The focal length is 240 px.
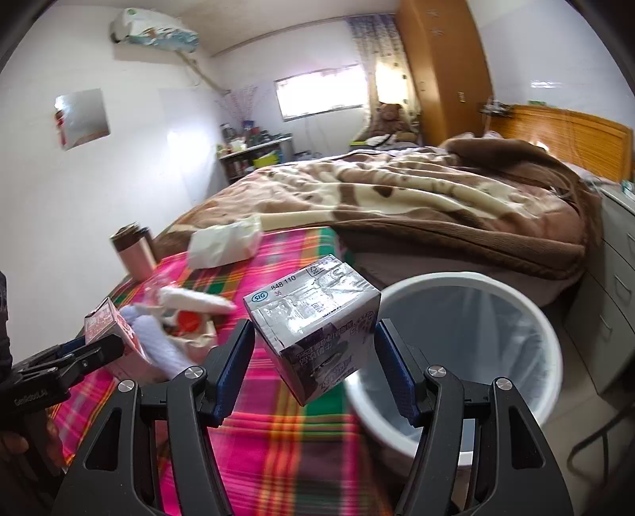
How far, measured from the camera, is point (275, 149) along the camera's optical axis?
2.249 meters

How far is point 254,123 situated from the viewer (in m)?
2.399

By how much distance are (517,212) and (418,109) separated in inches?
81.96

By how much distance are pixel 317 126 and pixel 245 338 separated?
8.985 feet

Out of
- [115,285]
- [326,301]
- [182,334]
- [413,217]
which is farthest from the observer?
[115,285]

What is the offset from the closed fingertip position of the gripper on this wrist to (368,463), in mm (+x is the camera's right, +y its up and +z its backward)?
(43, -118, -10)

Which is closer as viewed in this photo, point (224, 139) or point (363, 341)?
point (363, 341)

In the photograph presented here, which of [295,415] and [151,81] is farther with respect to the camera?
[151,81]

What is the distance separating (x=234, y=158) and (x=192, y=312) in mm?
2462

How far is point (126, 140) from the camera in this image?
3.733 feet

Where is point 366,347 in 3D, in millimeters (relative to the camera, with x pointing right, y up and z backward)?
(28, -43, -120)

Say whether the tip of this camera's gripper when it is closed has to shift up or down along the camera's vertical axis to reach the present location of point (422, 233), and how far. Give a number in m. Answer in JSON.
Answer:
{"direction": "up", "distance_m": 0.101}

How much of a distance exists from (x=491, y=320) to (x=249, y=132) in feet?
9.163

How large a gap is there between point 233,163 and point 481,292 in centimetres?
258.4

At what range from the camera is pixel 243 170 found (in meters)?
2.381

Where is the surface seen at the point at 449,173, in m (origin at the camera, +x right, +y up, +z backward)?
(0.508, 0.334, -0.755)

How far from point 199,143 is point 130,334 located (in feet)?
7.649

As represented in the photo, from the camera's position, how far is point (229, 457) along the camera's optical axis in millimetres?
152

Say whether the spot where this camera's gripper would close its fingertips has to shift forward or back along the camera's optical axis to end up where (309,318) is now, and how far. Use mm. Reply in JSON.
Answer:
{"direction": "back", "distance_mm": 36}

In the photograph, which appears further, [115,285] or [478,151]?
[115,285]

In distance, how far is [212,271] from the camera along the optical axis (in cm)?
44.5

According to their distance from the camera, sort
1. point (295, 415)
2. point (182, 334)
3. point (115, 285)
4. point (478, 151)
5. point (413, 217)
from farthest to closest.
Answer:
point (115, 285) > point (478, 151) > point (413, 217) > point (182, 334) > point (295, 415)

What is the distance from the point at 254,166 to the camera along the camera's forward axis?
7.732 feet

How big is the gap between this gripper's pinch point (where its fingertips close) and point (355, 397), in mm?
97

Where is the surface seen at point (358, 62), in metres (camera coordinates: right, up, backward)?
(0.495, 2.128, -1.909)

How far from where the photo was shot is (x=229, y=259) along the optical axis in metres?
0.427

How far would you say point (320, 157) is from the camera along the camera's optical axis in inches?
98.79
